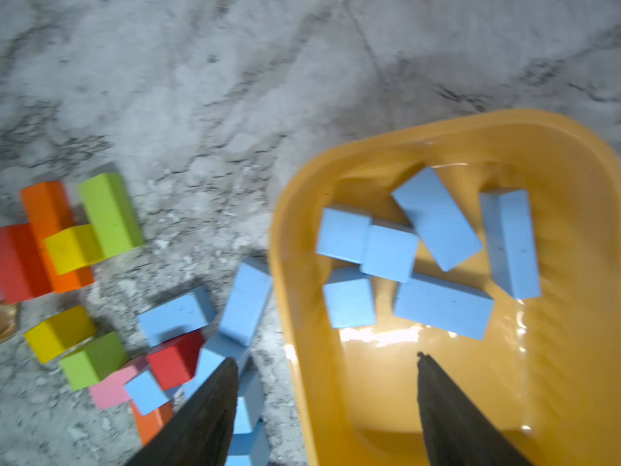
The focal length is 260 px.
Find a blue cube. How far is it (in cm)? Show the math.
Position in the image: (450, 306)
Opposite edges: (397, 292), (489, 317)
Apparent size = √((489 − 397)² + (317 − 292)²) = 95 px
Physical size ≈ 6.2 cm
Distance from the camera = focal length × physical size ÷ apparent size = 260 × 6.2 ÷ 95 = 17.0 cm
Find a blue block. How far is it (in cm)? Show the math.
Position in the image: (443, 227)
Opposite edges: (410, 178), (464, 260)
Apparent size = √((464 − 410)² + (260 − 178)²) = 98 px
Physical size ≈ 6.0 cm
Distance from the camera = focal length × physical size ÷ apparent size = 260 × 6.0 ÷ 98 = 15.9 cm
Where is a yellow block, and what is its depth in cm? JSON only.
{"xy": [62, 331], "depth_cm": 22.7}
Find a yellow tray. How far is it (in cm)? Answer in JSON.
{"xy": [549, 376], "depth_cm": 17.0}
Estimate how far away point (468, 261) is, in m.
0.18
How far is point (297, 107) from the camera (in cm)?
19.0
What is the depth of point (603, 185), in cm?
11.3
